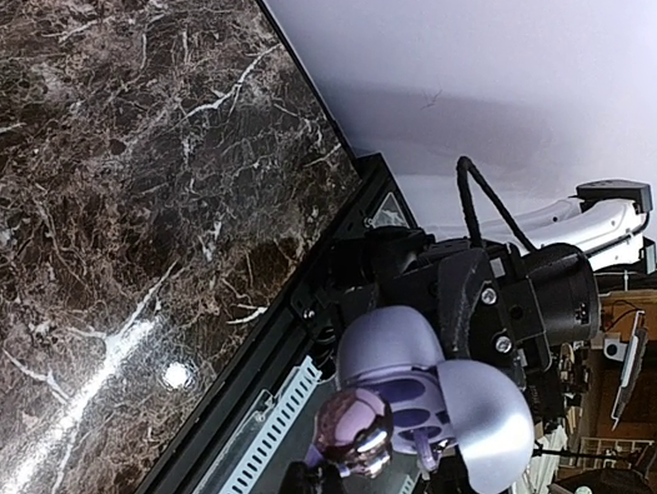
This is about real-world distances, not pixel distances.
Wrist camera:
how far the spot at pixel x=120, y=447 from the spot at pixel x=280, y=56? 49.5 cm.
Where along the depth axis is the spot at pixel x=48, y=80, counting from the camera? 30.2 cm.
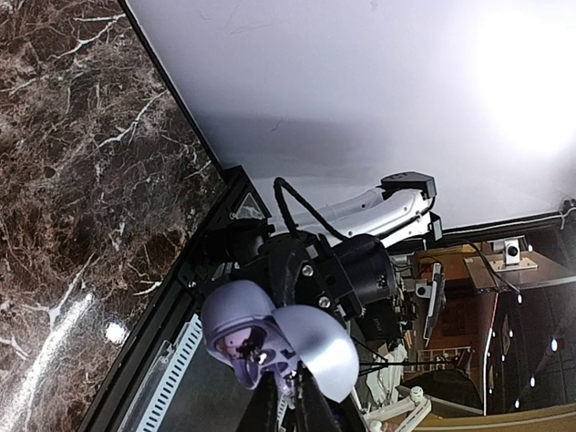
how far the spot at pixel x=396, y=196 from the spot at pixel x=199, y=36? 46.2 cm.
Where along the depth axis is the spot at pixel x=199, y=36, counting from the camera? 51.6 cm.
